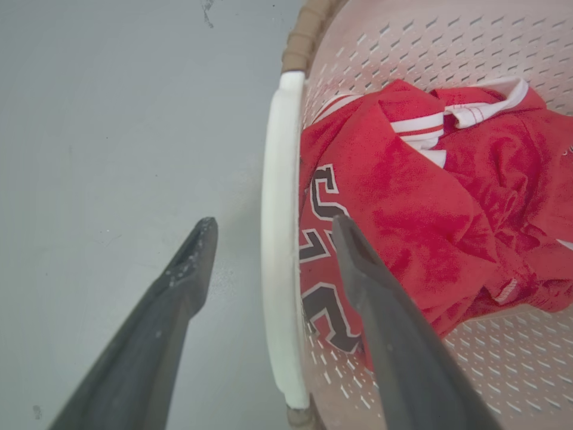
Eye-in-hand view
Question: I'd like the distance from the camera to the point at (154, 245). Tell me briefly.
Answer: I'd say 274 millimetres.

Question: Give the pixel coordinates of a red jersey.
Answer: (440, 209)

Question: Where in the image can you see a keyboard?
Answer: This photo doesn't show any keyboard.

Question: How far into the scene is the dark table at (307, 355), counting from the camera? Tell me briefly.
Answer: I can't tell, because I don't see any dark table.

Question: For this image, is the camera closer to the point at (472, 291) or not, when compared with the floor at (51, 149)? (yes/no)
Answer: yes

